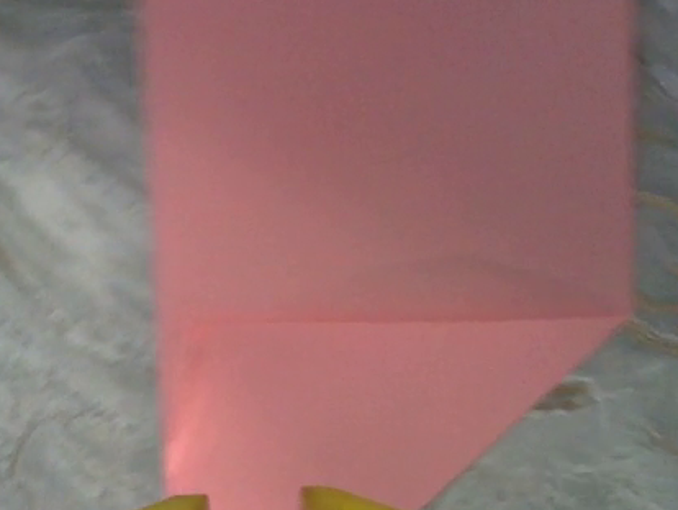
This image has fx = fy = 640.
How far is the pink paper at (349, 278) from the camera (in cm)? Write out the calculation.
True size: about 10.4 cm
Edge pixels: (158, 278), (629, 278)
Size in the image = 629 - 158 = 471 px
Distance from the camera = focal length * true size / size in the image = 640 * 10.4 / 471 = 14.1 cm
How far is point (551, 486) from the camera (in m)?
0.13
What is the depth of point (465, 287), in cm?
13.4
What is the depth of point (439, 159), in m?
0.14
